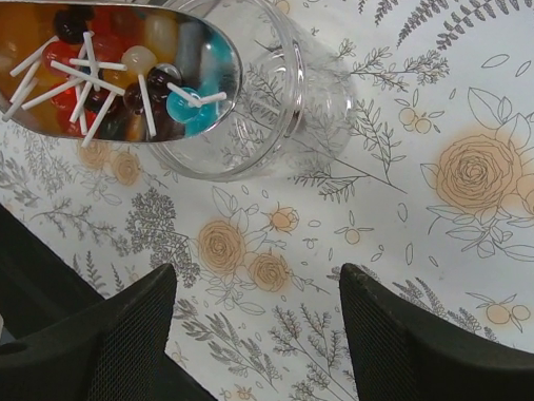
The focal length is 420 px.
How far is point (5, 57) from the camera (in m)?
0.173
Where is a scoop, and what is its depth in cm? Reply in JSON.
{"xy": [15, 39], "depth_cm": 16.9}
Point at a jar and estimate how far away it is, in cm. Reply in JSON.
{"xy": [287, 125], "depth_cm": 16.9}
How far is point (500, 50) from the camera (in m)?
0.209
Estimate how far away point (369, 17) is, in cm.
23.7
